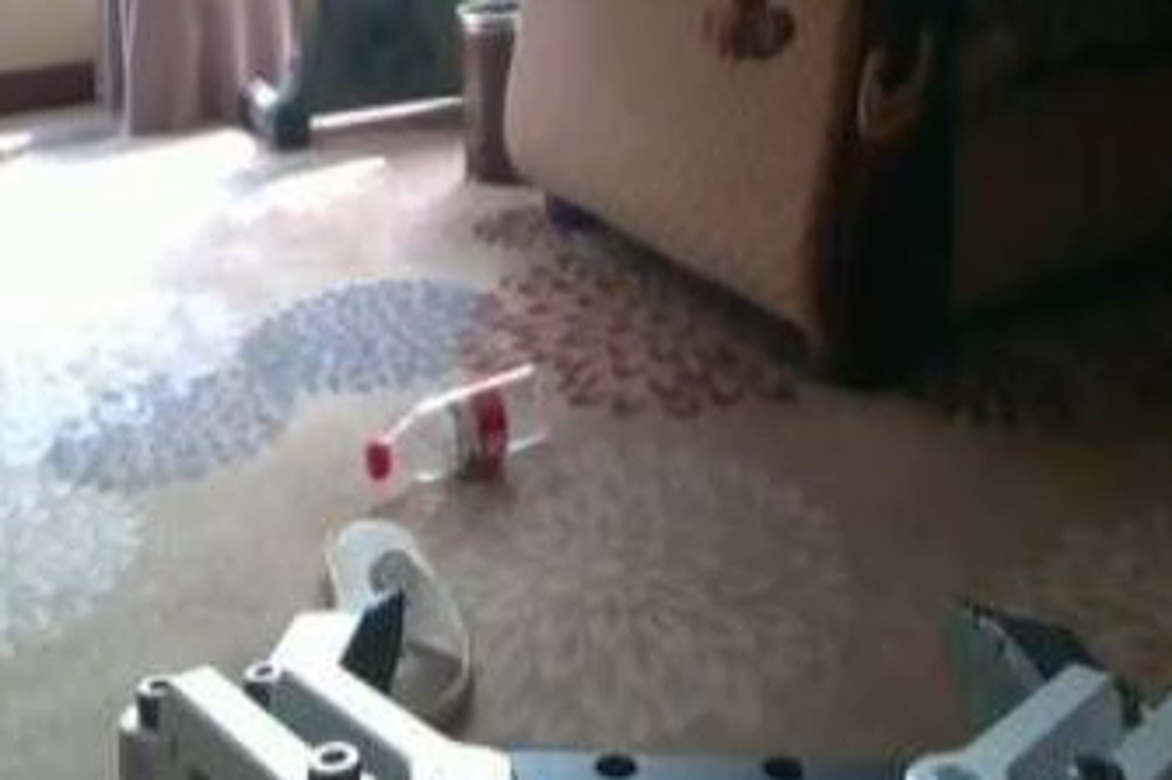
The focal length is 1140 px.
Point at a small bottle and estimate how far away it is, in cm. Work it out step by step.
Location: (456, 431)
Endpoints: (370, 467), (543, 409)
Size in pixels = sqrt((543 - 370)**2 + (467 - 409)**2) = 182 px
True size ~ 20.7 cm
Depth = focal length * true size / size in pixels = 1140 * 20.7 / 182 = 129.7 cm
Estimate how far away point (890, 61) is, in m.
1.275
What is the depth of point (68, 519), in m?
1.158
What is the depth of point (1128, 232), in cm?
155.3
